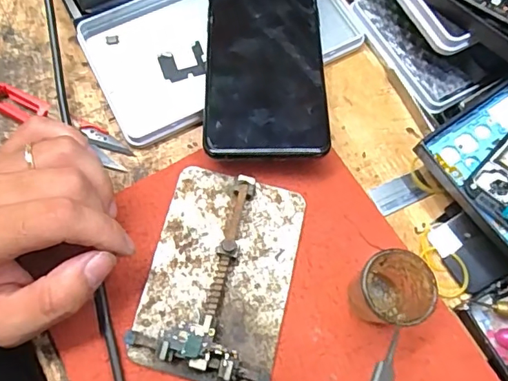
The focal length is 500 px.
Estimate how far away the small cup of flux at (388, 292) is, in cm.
27.1
